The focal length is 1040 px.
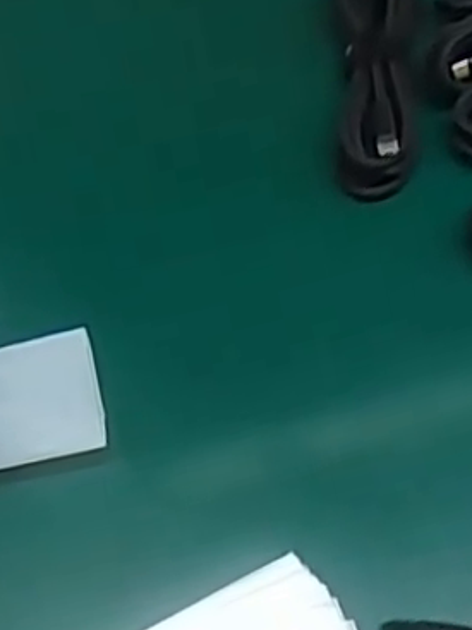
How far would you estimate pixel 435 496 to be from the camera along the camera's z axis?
1.231 feet

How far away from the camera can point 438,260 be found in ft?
1.380

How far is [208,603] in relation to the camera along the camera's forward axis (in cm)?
35.1

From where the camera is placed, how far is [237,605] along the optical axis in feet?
1.143

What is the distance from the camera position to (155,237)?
1.558 ft

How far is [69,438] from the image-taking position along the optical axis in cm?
36.8

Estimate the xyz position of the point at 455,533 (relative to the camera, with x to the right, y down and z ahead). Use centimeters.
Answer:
(7.9, 7.9, 36.7)

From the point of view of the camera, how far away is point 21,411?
1.225 ft

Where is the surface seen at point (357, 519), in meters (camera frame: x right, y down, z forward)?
(0.045, 0.075, 0.378)

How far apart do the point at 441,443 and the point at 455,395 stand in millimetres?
20

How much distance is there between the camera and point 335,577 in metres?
0.367

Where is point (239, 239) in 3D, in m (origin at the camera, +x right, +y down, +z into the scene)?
(0.002, -0.032, 0.459)

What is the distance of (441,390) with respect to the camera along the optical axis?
0.392m

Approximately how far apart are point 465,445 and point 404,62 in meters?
0.164
